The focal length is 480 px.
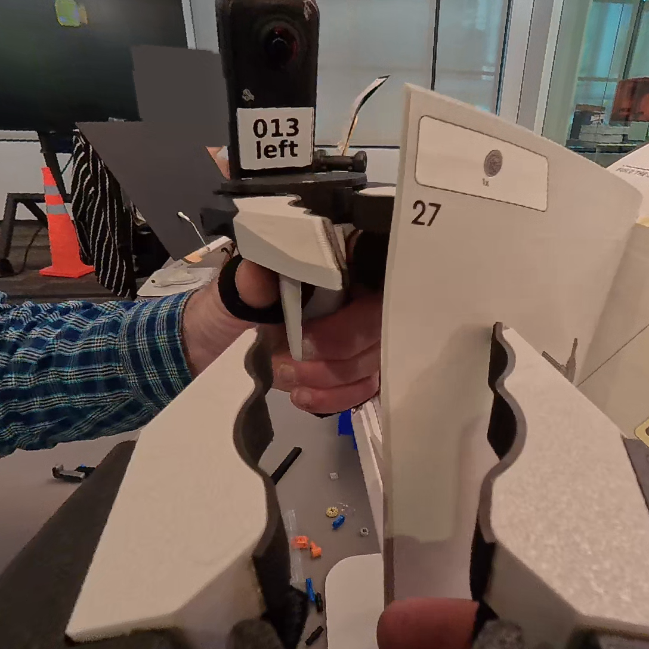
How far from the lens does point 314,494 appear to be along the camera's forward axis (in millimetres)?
503

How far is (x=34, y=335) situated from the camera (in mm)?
401

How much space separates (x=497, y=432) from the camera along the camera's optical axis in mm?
100

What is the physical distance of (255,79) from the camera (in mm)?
244

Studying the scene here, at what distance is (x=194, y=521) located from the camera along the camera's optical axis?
7.3cm

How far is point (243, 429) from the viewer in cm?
9.4

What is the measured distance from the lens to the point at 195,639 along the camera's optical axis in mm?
62

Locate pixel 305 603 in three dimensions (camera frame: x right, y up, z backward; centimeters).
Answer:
(-1.4, -23.2, -37.4)

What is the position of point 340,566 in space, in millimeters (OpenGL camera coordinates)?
(16, -221, -409)

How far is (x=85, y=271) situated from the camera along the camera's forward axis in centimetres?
378.1

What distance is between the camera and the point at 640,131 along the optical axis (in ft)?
15.423
